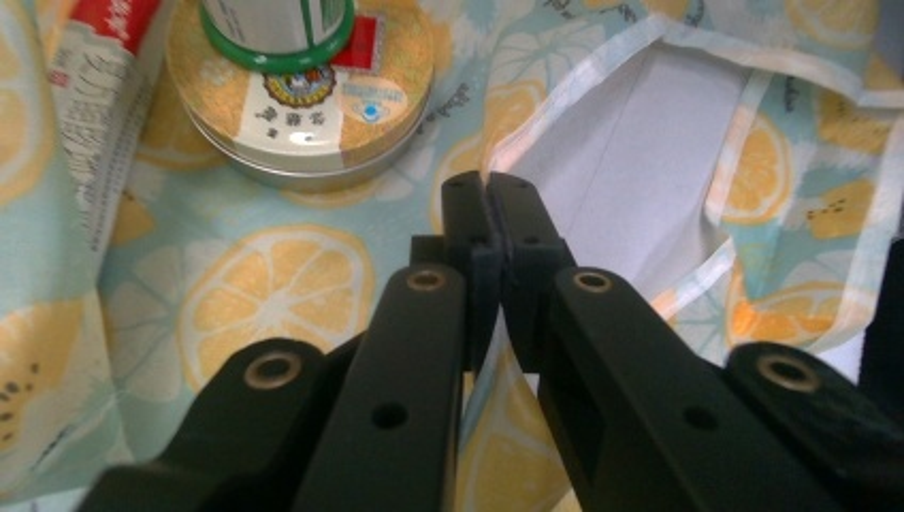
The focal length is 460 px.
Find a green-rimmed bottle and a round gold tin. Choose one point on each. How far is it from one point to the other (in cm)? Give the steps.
Green-rimmed bottle: pixel (280, 37), depth ≈ 11.5 cm
Round gold tin: pixel (312, 129), depth ≈ 12.2 cm
Gap across the image ≈ 2.2 cm
Depth gap = 12.2 − 11.5 = 0.7 cm
Total distance = √(gap across the image² + depth gap²) = √(2.2² + 0.7²) = 2.3 cm
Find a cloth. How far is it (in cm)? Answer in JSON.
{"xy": [696, 118], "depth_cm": 17.9}
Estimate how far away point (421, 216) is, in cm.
14.5
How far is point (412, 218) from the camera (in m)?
0.144
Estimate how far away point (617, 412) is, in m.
0.051
